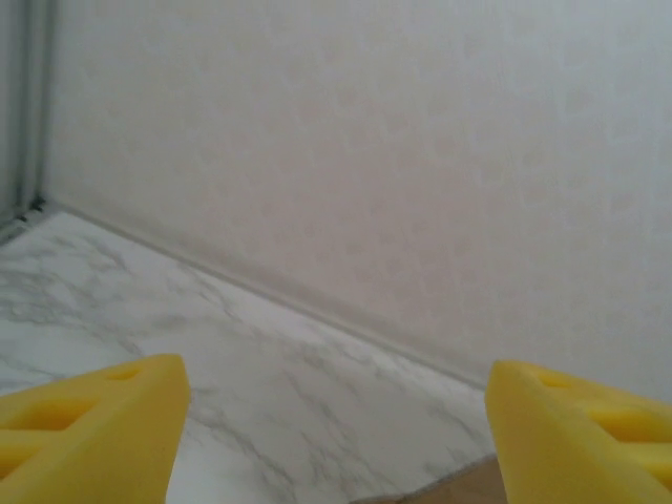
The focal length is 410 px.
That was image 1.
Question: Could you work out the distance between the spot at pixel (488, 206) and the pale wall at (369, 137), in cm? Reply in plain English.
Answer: roughly 17.4 centimeters

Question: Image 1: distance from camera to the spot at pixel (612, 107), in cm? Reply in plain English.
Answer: I'd say 43.9 centimeters.

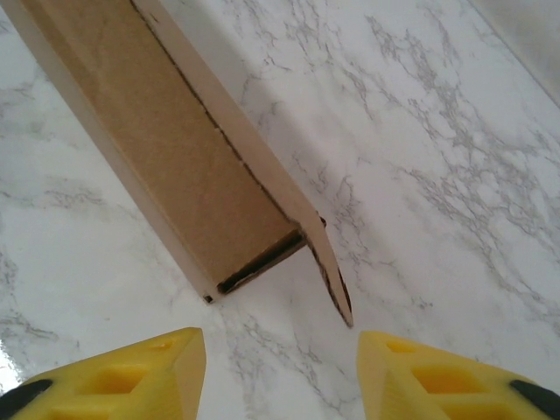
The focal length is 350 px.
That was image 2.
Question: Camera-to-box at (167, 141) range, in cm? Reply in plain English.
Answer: Around 13.3 centimeters.

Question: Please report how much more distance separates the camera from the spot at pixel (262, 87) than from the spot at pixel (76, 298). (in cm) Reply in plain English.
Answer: Roughly 9.3 centimeters farther from the camera.

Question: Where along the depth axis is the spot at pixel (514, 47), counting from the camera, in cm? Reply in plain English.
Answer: Maybe 47.5 centimeters.

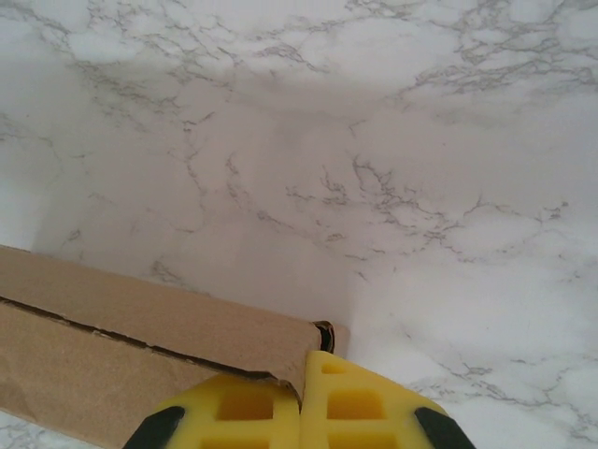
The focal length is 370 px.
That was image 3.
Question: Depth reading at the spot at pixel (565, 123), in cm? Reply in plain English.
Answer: Maybe 25.5 centimeters.

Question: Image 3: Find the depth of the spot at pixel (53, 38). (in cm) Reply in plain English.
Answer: Looks like 35.5 centimeters.

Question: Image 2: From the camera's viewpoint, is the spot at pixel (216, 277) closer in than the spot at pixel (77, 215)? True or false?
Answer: True.

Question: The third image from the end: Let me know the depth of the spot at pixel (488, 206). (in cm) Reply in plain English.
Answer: The spot at pixel (488, 206) sits about 51.4 centimeters away.

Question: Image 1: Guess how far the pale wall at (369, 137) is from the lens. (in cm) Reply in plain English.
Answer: Around 48.7 centimeters.

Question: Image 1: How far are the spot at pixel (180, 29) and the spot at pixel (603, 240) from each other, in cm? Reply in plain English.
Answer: Close to 56.9 centimeters.

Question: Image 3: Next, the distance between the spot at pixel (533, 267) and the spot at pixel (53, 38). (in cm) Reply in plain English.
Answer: Estimated: 46.3 centimeters.

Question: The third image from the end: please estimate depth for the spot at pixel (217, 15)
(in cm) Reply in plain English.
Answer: Roughly 43.8 centimeters.

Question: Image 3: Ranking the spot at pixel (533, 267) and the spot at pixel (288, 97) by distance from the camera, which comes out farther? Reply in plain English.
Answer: It would be the spot at pixel (288, 97).

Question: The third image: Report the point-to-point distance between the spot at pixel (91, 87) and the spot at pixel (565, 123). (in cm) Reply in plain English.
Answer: About 39.3 centimeters apart.

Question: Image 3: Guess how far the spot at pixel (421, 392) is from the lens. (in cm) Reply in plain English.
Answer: About 24.6 centimeters from the camera.

